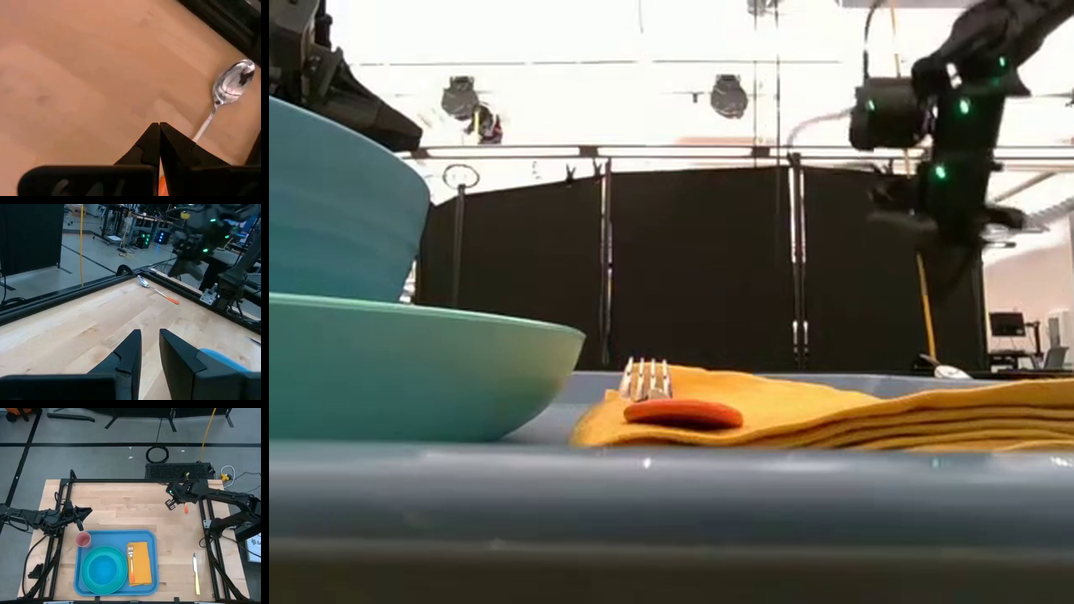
Input: how far apart the orange-handled spoon at pixel 229,84 and the point at 144,10
Output: 6.0in
Input: how far apart the point at 228,122 and the point at 213,146
Output: 1.5in
Input: how far apart the point at 208,33 and the point at 98,87
Output: 6.6in
Input: how far apart the point at 116,68 and the point at 12,72
Output: 4.4in
Input: how far away is the orange-handled spoon at pixel 229,84 from the camera in this shot
Output: 9.1in
Input: Depth of the point at 208,33 from the viewer?
Output: 9.3in
